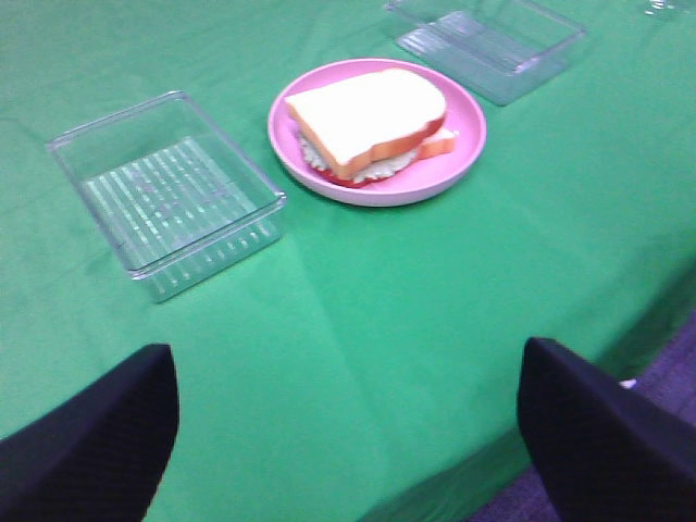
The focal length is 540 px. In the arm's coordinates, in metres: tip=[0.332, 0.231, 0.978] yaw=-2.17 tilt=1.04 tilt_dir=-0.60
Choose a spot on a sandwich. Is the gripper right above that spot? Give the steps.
Sandwich: pixel (368, 116)
Where the gripper would land: below the picture
Error right in the picture ≈ 0.025 m
Error up in the picture ≈ 0.349 m
Picture right, in the arm's axes = (cos(yaw), sin(yaw)) = (cos(-2.17), sin(-2.17)) = (-0.564, -0.826)
Picture up, in the arm's axes = (-sin(yaw), cos(yaw)) = (0.826, -0.564)
Move = error right · picture right + error up · picture up = 0.025 · (-0.564, -0.826) + 0.349 · (0.826, -0.564) = (0.274, -0.217) m
New position = tip + move = (0.332, 0.231) + (0.274, -0.217) = (0.606, 0.014) m
Length of the move = √(0.274² + (-0.217)²) = 0.350 m
Lined up (within 0.02 m)? 0.350 ≥ 0.02, so no
